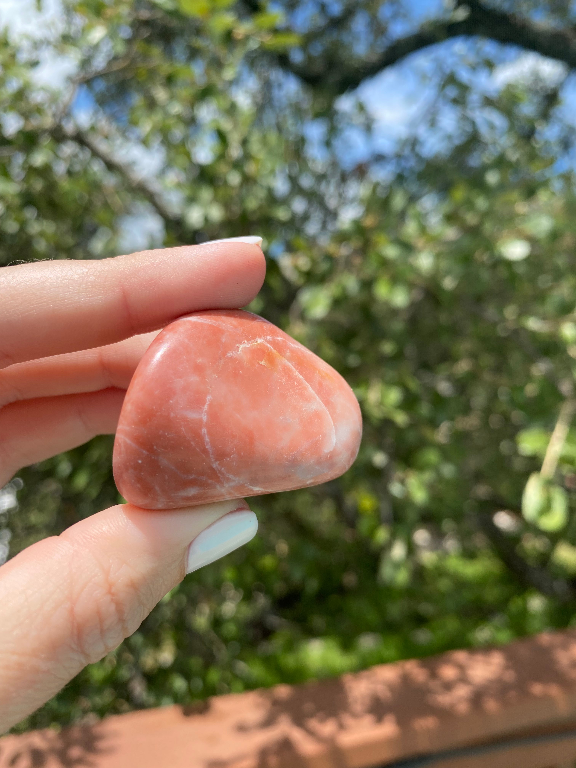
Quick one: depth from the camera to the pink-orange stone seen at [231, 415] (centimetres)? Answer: approx. 13.2 cm
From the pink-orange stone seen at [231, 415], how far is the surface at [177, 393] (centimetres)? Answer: approx. 1.1 cm
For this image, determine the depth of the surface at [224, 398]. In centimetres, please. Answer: approx. 13.2 cm
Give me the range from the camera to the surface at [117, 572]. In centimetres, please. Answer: approx. 12.8 cm
